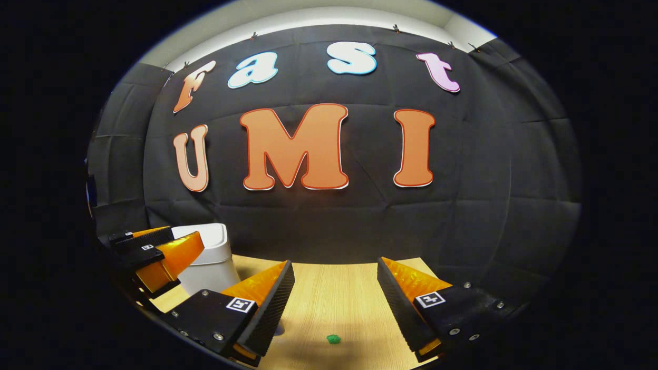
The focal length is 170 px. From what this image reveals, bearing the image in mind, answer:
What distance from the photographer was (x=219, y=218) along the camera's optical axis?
1.841 feet

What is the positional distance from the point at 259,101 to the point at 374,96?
35.0 cm

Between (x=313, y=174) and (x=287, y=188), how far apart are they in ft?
0.32

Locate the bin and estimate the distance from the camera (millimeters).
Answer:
(215, 255), 290 millimeters

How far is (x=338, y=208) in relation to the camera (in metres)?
0.50

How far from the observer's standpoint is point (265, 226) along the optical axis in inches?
21.75

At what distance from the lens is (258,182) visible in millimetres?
501

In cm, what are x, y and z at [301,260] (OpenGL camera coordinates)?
(-10.5, -32.4, -57.5)

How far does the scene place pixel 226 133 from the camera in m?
0.48

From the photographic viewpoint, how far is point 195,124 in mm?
469

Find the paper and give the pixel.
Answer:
[334, 339]

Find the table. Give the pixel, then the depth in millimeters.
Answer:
[339, 299], 370 millimeters

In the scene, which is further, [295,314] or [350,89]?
[350,89]

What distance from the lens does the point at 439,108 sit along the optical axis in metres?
0.39

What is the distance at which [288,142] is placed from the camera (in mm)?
461

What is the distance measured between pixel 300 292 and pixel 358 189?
394 mm

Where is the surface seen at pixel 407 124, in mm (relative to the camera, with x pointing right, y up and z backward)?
(225, 199, -419)

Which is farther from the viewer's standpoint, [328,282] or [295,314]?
[328,282]

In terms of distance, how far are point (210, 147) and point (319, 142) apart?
411mm
